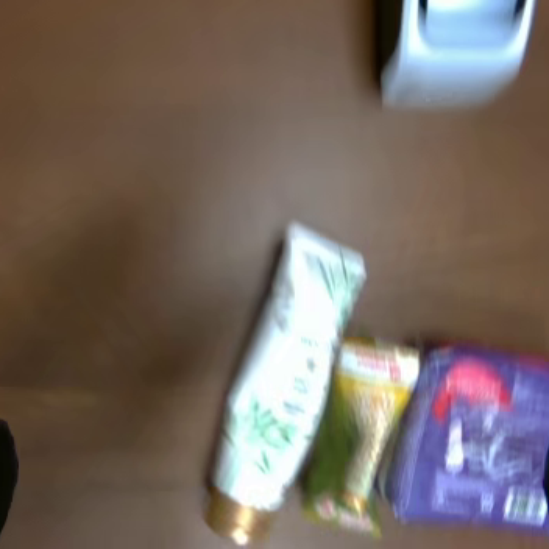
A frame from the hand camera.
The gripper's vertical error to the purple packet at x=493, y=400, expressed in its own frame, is 16.4cm down.
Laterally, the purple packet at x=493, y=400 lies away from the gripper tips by 15.5cm to the right.
